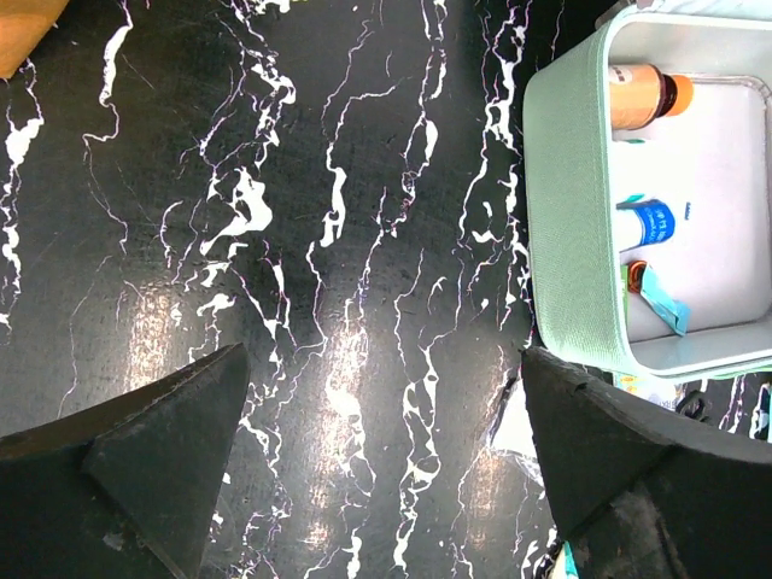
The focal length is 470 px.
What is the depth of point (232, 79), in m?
0.287
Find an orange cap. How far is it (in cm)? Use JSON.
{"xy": [684, 87], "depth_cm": 33.2}
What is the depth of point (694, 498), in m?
0.065
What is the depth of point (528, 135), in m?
0.332
